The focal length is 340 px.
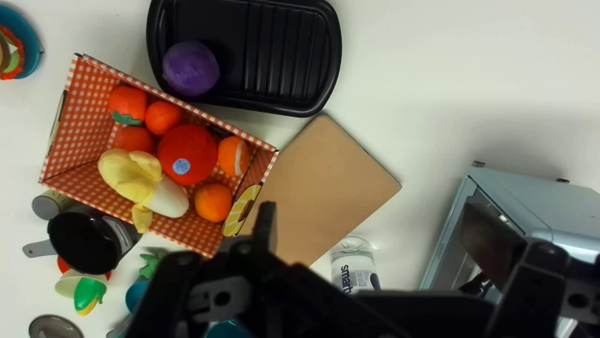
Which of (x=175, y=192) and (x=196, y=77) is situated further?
(x=175, y=192)

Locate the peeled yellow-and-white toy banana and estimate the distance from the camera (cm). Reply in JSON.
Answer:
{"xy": [136, 180], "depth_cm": 42.8}

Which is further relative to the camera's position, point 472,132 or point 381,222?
point 381,222

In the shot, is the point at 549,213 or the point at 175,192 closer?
the point at 549,213

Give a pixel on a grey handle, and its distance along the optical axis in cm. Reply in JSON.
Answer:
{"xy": [40, 249], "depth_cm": 54.8}

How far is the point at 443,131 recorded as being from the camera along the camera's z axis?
50.7 cm

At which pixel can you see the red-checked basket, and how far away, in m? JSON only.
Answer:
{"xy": [77, 135], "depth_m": 0.459}

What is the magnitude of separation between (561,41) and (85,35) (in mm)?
644

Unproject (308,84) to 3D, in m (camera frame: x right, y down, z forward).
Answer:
(0.010, -0.120, 0.483)

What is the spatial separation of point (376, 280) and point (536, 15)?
0.411 metres

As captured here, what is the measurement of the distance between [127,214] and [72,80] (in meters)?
0.178

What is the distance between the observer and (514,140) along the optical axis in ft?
1.662

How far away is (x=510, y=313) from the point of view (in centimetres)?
7.8

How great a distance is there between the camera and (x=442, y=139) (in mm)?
511

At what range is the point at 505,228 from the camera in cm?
12.9

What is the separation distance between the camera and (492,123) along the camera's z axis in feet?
1.636

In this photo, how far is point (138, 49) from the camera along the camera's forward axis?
484mm

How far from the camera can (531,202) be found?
407 millimetres

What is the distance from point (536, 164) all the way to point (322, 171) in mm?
323

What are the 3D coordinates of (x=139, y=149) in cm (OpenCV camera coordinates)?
(-22.2, -2.9, 47.4)
